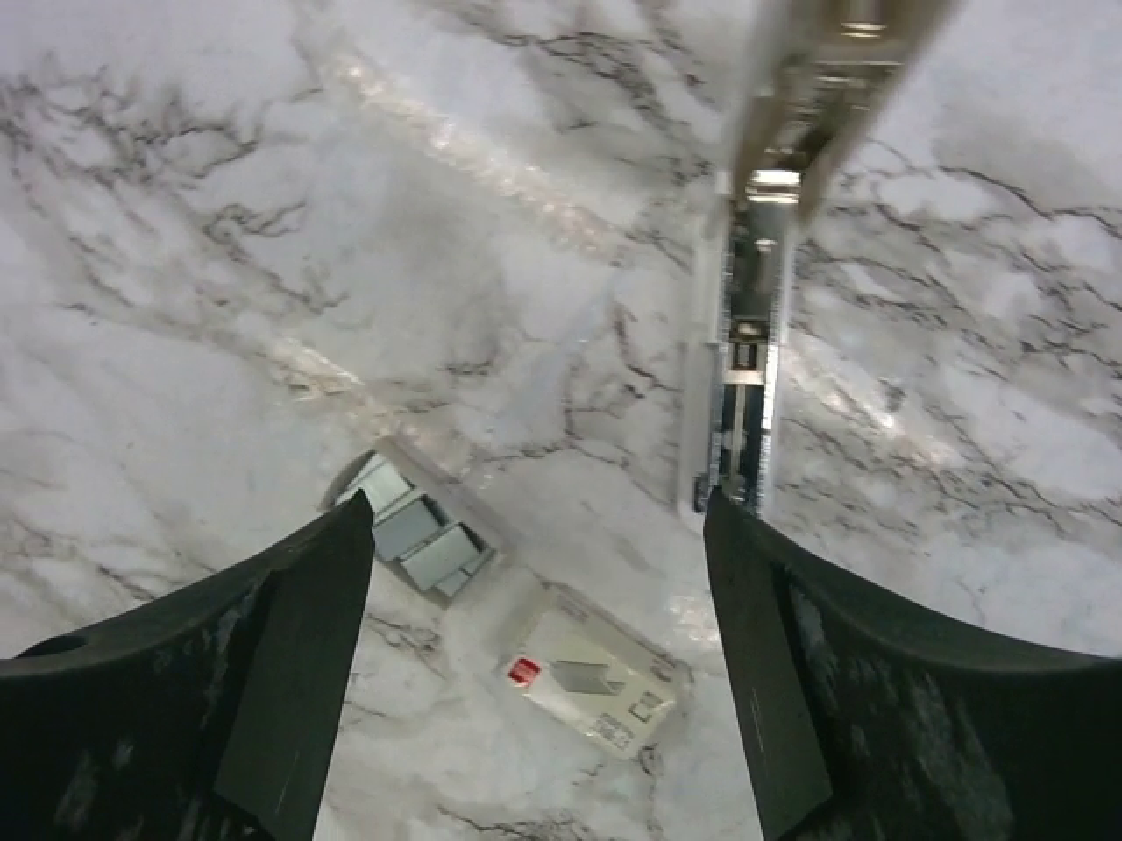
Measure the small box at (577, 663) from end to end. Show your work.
Real span ≈ 5.5 cm
Edge pixels: (522, 626), (662, 720)
Apparent span = √((662 - 522)² + (720 - 626)²) = 169 px
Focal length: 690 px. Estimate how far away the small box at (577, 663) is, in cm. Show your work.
Distance from the camera = focal length · real span / apparent span = 690 · 5.5 / 169 = 22.5 cm
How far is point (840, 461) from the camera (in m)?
0.23
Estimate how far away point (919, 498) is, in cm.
22.5
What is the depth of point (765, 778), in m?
0.11
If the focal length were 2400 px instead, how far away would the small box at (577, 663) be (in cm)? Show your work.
Distance from the camera = focal length · real span / apparent span = 2400 · 5.5 / 169 = 78.1 cm
